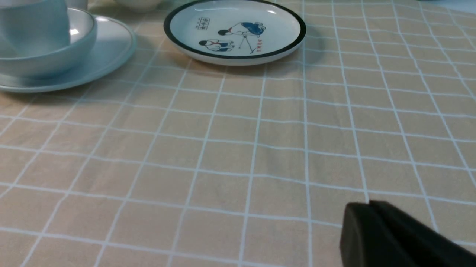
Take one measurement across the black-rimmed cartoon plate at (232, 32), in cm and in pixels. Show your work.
Actual size ≈ 18.4 cm
Opposite edges: (165, 32), (305, 32)
Size in pixels = 305 − 165 = 140 px
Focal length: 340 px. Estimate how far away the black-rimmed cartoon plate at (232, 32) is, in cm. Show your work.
Depth = focal length × actual size ÷ size in pixels = 340 × 18.4 ÷ 140 = 44.7 cm
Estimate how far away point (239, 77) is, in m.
0.41
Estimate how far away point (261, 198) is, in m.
0.28
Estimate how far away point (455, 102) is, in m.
0.39
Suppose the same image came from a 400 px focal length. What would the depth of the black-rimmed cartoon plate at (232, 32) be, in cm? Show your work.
Depth = focal length × actual size ÷ size in pixels = 400 × 18.4 ÷ 140 = 52.6 cm
